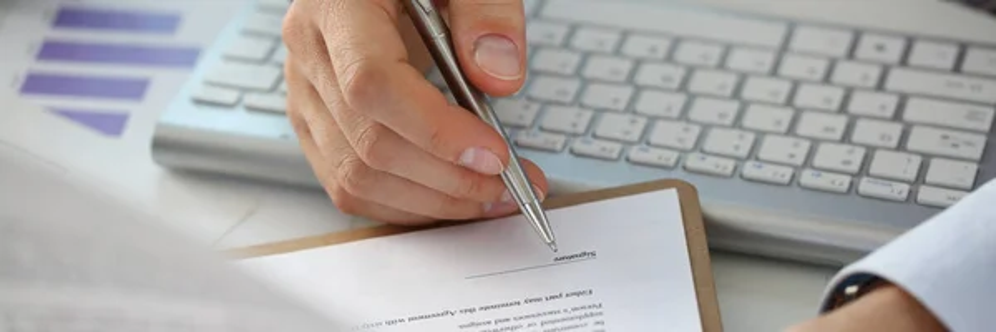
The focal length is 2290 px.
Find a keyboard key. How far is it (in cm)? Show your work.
Pixel: (948, 113)
Edge pixels: (905, 110), (991, 120)
Span in pixels = sqrt((991 - 905)^2 + (120 - 110)^2) = 87 px
Real span ≈ 2.9 cm
Distance = focal length * real span / span in pixels = 2290 * 2.9 / 87 = 76.3 cm
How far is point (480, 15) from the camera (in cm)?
71.1
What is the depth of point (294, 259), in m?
0.740
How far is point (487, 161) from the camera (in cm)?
71.3
